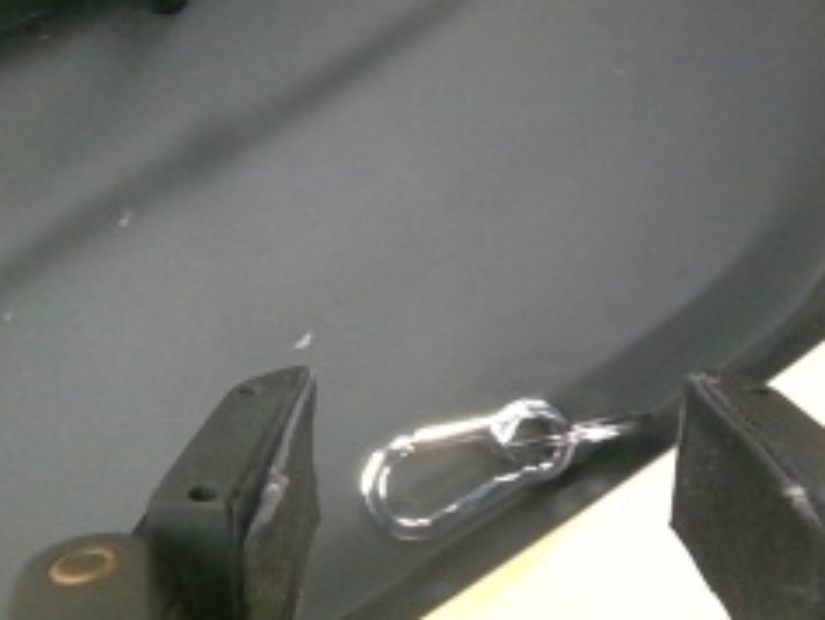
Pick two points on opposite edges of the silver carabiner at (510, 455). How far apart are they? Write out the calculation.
Real size: about 1.8 cm
Edge pixels: (490, 414), (525, 486)
Size in pixels = sqrt((525 - 490)^2 + (486 - 414)^2) = 80 px
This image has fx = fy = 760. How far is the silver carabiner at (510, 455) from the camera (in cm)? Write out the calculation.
Depth = focal length * real size / size in pixels = 760 * 1.8 / 80 = 17.1 cm
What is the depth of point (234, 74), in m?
0.174
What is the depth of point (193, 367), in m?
0.169
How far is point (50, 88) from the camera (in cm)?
17.0
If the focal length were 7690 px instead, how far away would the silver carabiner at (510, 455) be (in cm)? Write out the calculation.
Depth = focal length * real size / size in pixels = 7690 * 1.8 / 80 = 173.0 cm
